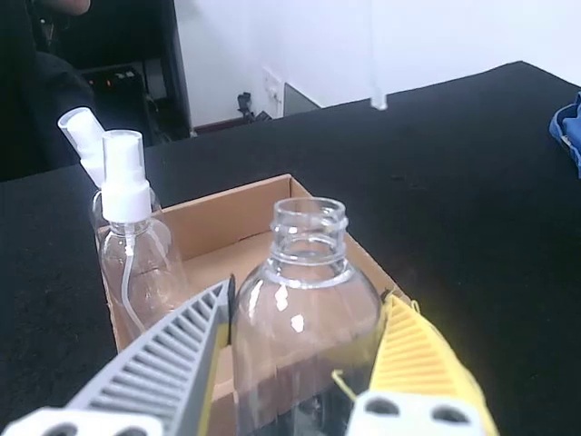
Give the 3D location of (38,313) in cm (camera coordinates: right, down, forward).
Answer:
(-18.1, 7.5, 31.2)

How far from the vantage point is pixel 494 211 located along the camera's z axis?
409mm

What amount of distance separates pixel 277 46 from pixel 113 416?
1.61 m

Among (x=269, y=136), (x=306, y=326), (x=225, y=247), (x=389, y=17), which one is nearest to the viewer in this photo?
(x=306, y=326)

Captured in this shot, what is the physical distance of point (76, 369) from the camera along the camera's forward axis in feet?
0.90

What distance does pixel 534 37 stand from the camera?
723mm

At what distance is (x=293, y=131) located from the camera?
21.46 inches

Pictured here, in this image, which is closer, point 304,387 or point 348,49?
point 304,387

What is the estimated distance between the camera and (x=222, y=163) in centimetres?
48.6

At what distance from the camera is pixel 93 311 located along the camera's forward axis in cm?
31.3

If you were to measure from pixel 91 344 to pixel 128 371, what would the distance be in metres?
0.23

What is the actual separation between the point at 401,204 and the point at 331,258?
1.077ft

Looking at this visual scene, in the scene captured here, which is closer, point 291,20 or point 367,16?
point 367,16

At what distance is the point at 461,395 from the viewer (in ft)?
0.26

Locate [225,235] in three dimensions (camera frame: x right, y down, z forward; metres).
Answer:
(-0.047, 0.019, 0.357)

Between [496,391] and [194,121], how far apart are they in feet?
5.58

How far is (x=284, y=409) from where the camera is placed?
0.355 feet

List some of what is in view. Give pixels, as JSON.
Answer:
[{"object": "uncapped clear bottle", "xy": [310, 227]}]
